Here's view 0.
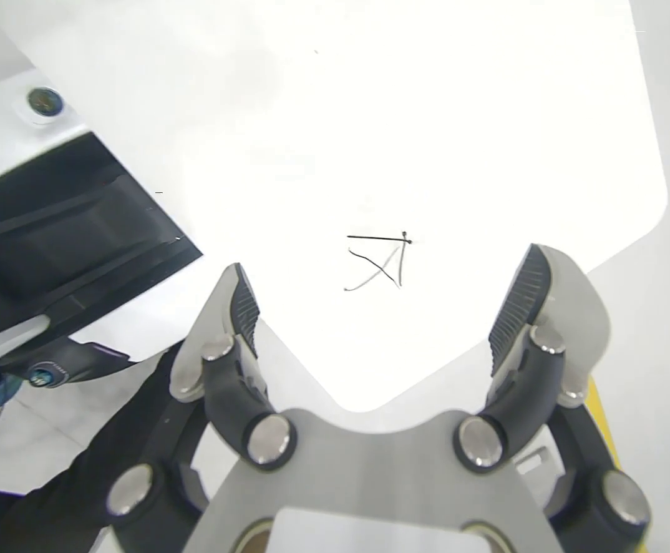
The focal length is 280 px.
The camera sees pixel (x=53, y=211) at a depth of 638 millimetres.
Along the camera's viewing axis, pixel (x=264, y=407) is 77 millimetres out.
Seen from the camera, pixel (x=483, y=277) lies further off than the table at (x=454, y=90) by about 93 millimetres.
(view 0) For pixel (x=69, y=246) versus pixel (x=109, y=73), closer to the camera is pixel (x=109, y=73).
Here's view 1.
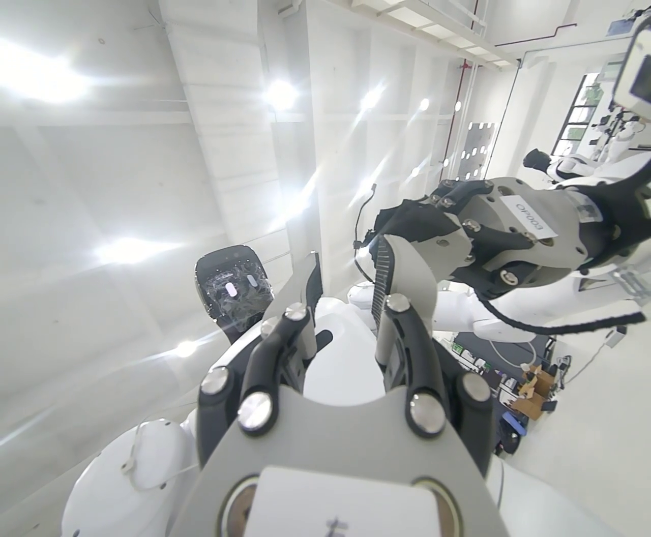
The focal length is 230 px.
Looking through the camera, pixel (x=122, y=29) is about 3334 millimetres away.
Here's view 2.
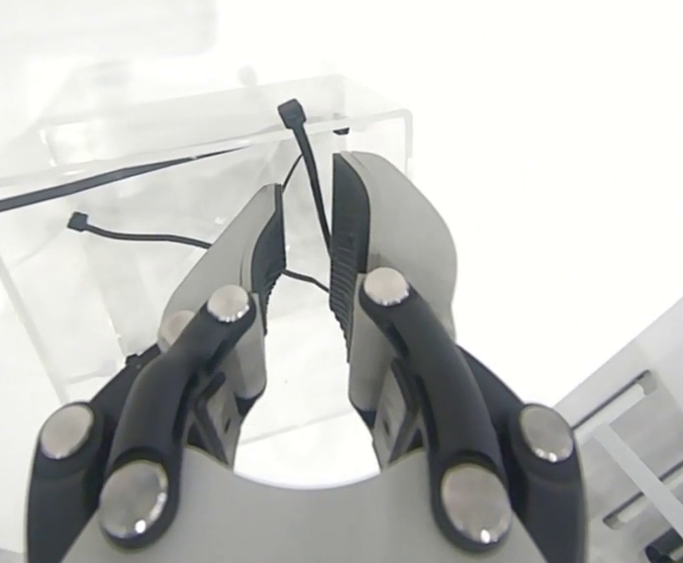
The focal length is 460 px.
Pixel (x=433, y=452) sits 72 millimetres from the camera.
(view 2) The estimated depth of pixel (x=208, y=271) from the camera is 96 millimetres.
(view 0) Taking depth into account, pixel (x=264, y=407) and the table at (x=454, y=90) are 359 millimetres apart.
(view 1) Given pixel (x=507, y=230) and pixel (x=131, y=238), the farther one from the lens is pixel (x=131, y=238).
